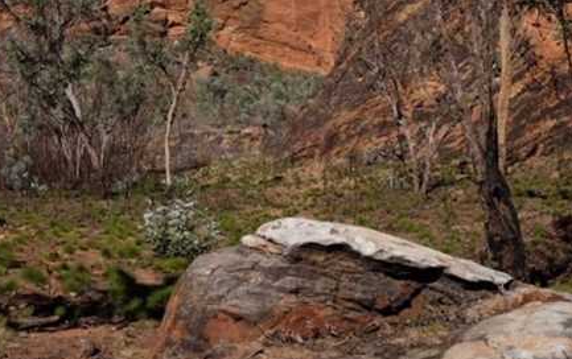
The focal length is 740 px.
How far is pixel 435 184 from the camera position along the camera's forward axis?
21.7 metres

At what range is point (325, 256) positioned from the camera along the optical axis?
21.4ft

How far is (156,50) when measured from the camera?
26.5 m

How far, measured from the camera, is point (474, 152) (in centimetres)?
1023

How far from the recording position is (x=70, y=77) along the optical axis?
23.0 meters

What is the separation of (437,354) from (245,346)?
159cm

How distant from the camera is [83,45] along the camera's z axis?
81.8ft

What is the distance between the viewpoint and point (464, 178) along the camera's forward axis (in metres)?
21.7

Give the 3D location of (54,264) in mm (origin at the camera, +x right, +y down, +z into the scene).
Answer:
(-3663, 1347, 11652)

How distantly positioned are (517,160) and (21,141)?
18214mm

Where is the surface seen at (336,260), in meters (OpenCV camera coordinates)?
(0.44, 0.71, 6.48)

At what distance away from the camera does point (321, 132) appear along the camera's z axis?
109 ft

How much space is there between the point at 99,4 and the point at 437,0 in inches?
684

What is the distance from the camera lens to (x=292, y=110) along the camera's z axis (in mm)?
47960

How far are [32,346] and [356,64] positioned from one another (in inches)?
1107

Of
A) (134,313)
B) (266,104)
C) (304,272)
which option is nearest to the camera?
(304,272)

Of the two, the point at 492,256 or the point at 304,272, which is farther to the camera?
the point at 492,256

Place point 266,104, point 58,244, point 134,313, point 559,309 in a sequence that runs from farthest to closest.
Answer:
point 266,104, point 58,244, point 134,313, point 559,309

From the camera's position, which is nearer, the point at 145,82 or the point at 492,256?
the point at 492,256

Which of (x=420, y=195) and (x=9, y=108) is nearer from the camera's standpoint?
(x=420, y=195)

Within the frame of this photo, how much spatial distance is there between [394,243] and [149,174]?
81.3 ft

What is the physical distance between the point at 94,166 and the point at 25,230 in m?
7.88

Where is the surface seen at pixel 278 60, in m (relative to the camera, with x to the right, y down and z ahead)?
(-0.74, -11.21, 68.62)
